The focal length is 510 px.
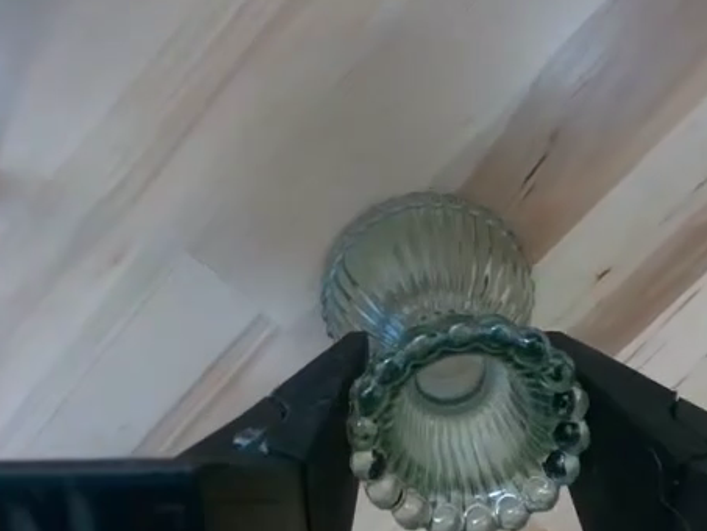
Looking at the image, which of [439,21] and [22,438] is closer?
[439,21]

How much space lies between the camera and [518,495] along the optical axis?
86 mm

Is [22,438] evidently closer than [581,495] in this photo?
No

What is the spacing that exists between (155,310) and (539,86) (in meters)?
0.15

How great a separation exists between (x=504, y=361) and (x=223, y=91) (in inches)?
5.21

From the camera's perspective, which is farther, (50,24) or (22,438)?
(22,438)

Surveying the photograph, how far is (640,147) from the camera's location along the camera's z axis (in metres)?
0.16

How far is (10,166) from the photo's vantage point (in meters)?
0.18

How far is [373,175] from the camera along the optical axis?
17.4 centimetres

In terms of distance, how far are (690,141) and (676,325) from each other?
0.216ft

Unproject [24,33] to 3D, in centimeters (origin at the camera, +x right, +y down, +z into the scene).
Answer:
(-10.5, -7.5, 17.6)

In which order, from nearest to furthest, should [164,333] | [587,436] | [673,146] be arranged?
[587,436]
[673,146]
[164,333]

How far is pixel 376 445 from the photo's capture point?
8.8 centimetres

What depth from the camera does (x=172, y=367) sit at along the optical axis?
0.19 metres

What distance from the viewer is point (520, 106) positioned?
16.5 cm

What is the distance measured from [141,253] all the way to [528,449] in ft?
0.48

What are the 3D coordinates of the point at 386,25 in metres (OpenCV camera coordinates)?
(0.011, -0.078, 0.165)

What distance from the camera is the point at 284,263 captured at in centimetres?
18.2

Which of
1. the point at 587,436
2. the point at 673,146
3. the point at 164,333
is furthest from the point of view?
the point at 164,333

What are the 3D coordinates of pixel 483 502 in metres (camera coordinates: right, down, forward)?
(0.023, 0.042, 0.088)

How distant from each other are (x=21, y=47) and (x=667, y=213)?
223mm

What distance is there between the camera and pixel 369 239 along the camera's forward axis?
165 mm
